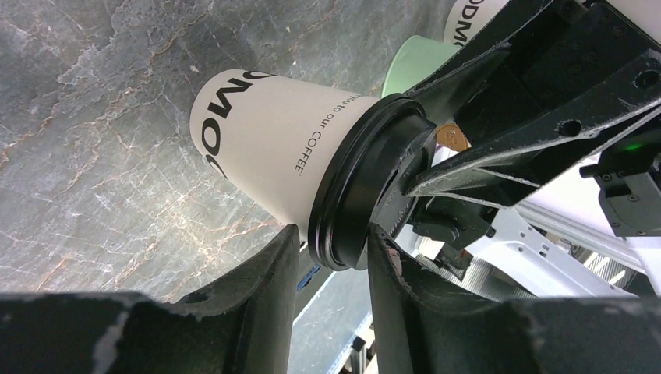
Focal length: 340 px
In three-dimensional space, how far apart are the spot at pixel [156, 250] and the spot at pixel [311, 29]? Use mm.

about 180 millimeters

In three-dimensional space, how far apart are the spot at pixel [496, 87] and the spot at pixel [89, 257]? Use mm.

about 253 millimeters

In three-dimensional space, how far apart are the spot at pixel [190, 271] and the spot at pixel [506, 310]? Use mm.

about 246 millimeters

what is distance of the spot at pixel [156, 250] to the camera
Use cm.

about 20.8 centimeters

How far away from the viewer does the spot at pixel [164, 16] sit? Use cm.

about 15.5 centimeters

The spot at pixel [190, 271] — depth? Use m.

about 0.241 meters

